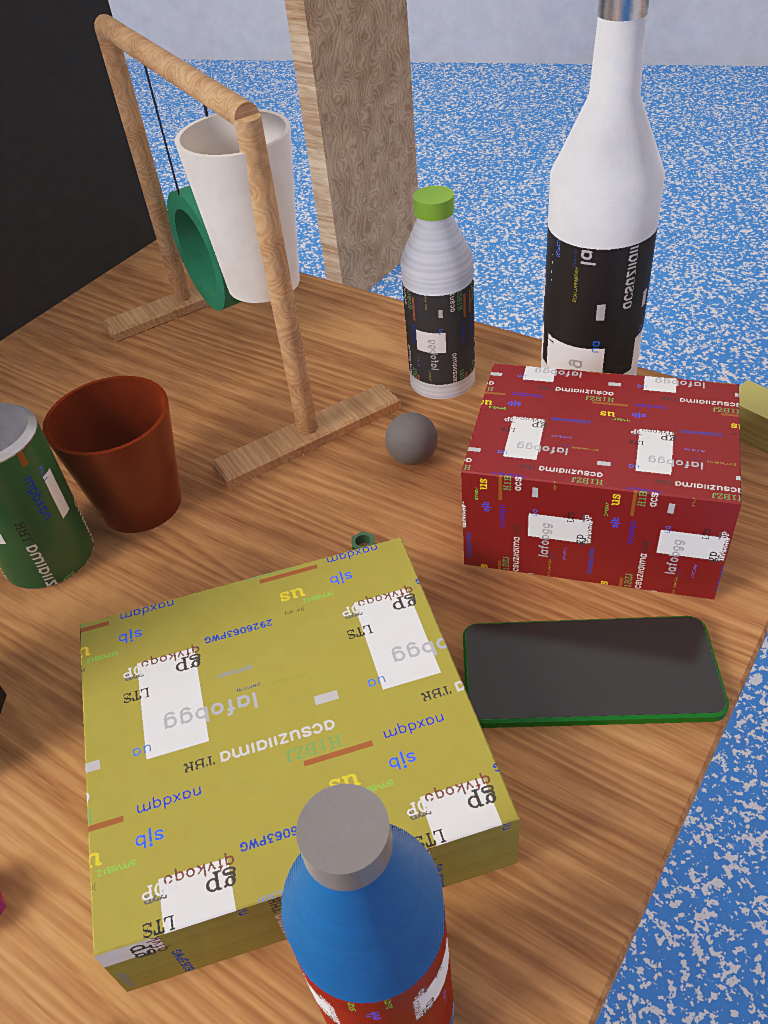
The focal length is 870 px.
Q1. When you look at this photo, can you tell me which of the two, the bottle located at x=604, y=210 or the box located at x=259, y=741, is positioned farther away from the camera that took it?
[A] the box [B] the bottle
A1. [B] the bottle

Q2. need distance the surface at x=486, y=803 to the phone located at x=593, y=672
[A] 11.0 inches [B] 7.6 inches [C] 5.2 inches
A2. [C] 5.2 inches

Q3. Checking: how far is the surface at x=310, y=660 from the box located at x=259, y=741?
[A] 2.2 inches [B] 1.0 inches
A3. [A] 2.2 inches

Q4. please estimate depth for the phone located at x=593, y=672
[A] 10.1 inches [B] 20.5 inches
A4. [B] 20.5 inches

Q5. Which sits in front relative to the camera, the surface at x=486, y=803 or the surface at x=3, y=800?
[A] the surface at x=3, y=800 [B] the surface at x=486, y=803
A5. [B] the surface at x=486, y=803

Q6. is the cup located at x=233, y=198 behind the surface at x=491, y=93 depth-wise
[A] No [B] Yes
A6. [A] No

